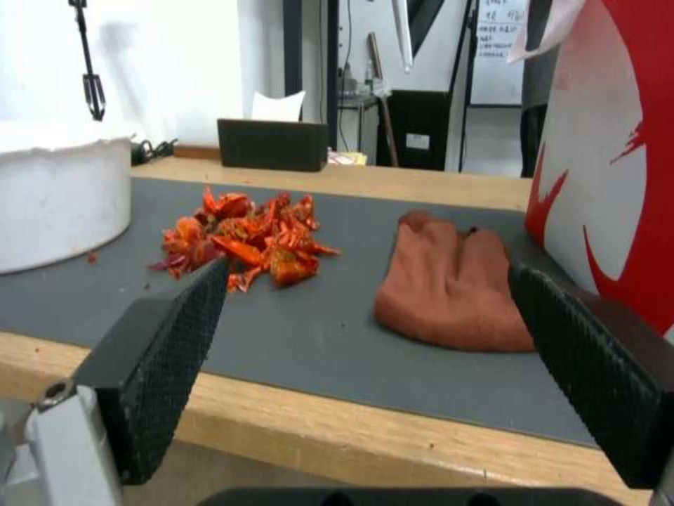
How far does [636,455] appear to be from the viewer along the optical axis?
0.244 feet

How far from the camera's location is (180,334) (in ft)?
0.300

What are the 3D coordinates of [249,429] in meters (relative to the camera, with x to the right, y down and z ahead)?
(-0.052, 0.078, 0.202)

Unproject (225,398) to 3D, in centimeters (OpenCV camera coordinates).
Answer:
(-7.1, 6.8, 21.7)

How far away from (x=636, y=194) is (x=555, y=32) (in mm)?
105

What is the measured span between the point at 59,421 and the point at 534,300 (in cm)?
12.4

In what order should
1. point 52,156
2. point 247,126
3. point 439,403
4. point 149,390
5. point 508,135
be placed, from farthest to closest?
point 508,135 > point 247,126 > point 52,156 > point 439,403 > point 149,390

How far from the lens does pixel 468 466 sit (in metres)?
0.182

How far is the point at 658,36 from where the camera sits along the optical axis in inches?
8.83

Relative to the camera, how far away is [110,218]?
0.401m

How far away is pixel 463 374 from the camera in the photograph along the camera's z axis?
0.783 feet

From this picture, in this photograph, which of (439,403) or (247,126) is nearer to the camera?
(439,403)

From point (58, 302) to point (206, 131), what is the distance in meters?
0.652

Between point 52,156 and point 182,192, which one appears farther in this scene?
point 182,192

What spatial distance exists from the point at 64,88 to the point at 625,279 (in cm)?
124.0

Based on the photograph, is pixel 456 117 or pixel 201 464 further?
pixel 456 117

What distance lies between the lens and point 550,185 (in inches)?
14.76

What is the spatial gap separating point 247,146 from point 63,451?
2.445 feet

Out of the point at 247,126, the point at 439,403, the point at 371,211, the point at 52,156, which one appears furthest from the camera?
the point at 247,126

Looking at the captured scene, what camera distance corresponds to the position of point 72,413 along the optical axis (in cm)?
6.4

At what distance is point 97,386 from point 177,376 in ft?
0.072

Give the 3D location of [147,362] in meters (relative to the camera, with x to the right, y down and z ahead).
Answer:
(-0.043, 0.018, 0.077)

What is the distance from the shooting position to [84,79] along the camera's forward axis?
77.5cm
